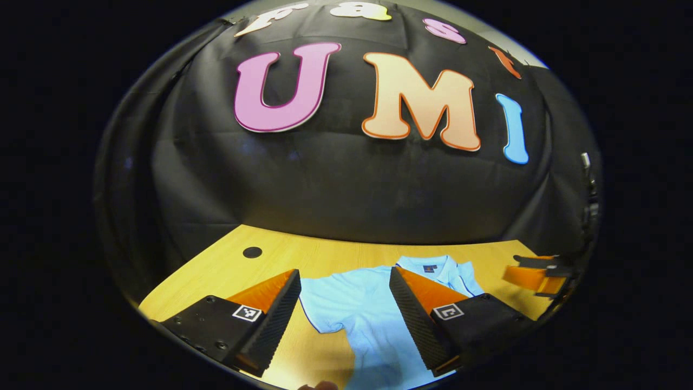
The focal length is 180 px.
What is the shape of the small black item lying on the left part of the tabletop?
Round and flat
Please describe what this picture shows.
A fisheye view shows a two-jawed gripper above a light blue collared shirt on a wooden table, with colourful letters on a black cloth backdrop behind it.
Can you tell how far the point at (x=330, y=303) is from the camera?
25.3 cm.
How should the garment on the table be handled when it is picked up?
Grasp the fabric gently by an edge and lift it slowly to avoid creasing or stretching it.
